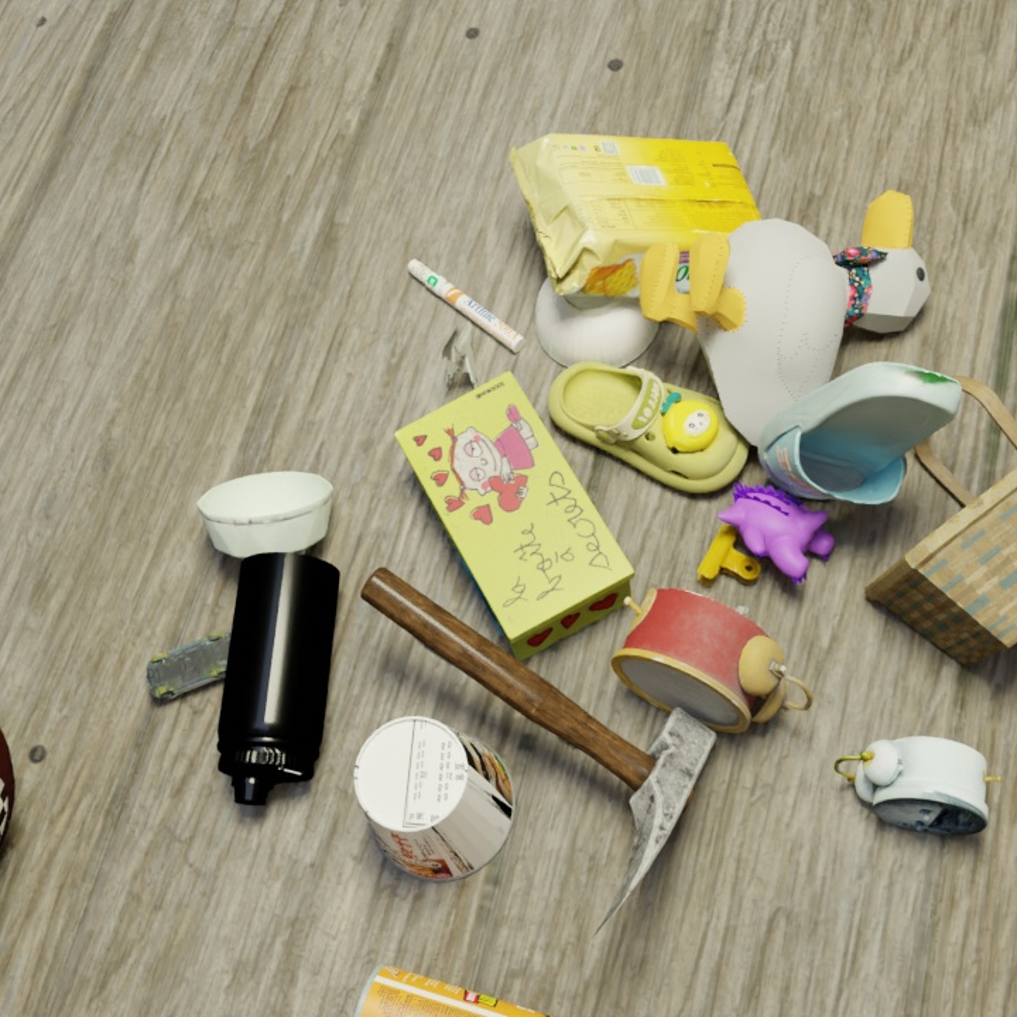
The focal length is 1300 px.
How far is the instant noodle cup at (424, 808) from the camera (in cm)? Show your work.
Opposite edges: (434, 718), (434, 880)
Physical span ≈ 12.5 cm
Apparent span = 880 − 718 = 162 px
Distance from the camera = focal length × physical span / apparent span = 1300 × 12.5 / 162 = 100.3 cm
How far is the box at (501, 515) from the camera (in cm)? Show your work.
Opposite edges: (455, 398), (585, 628)
Physical span ≈ 22.7 cm
Apparent span = √((585 − 455)² + (628 − 398)²) = 264 px
Distance from the camera = focal length × physical span / apparent span = 1300 × 22.7 / 264 = 111.8 cm
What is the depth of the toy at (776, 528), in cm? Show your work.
Opposite edges: (733, 487), (829, 556)
Physical span ≈ 9.9 cm
Apparent span = √((829 − 733)² + (556 − 487)²) = 118 px
Distance from the camera = focal length × physical span / apparent span = 1300 × 9.9 / 118 = 109.1 cm
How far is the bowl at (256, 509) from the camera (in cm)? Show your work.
Opposite edges: (197, 507), (333, 491)
Physical span ≈ 12.1 cm
Apparent span = √((333 − 197)² + (507 − 491)²) = 137 px
Distance from the camera = focal length × physical span / apparent span = 1300 × 12.1 / 137 = 114.8 cm
